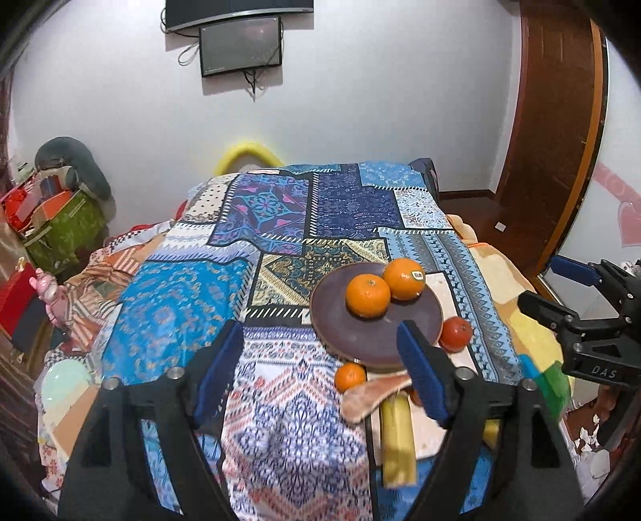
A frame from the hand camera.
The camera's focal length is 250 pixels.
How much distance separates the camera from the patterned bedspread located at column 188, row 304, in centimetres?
~31.8 centimetres
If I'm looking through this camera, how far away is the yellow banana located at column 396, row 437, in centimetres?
~19.2 centimetres
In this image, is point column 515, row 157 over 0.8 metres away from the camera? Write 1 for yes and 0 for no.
1
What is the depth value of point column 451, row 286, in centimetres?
~38.6 centimetres
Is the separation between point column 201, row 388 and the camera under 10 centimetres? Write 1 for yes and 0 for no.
1
